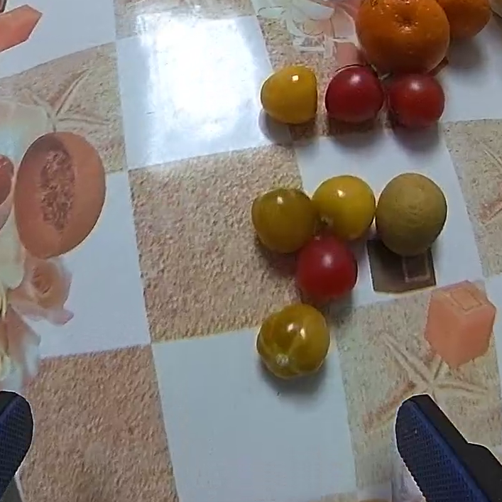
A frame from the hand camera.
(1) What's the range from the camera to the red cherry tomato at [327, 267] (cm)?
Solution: Its depth is about 13.4 cm.
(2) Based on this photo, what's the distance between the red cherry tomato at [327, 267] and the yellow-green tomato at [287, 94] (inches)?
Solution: Straight line: 2.5 in.
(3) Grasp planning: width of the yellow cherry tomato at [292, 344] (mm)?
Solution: 23 mm or so.
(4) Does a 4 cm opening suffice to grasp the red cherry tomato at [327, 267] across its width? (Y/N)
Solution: Y
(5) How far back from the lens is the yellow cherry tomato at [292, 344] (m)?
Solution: Depth: 0.130 m.
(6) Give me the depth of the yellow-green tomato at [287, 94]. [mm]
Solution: It's about 145 mm away.
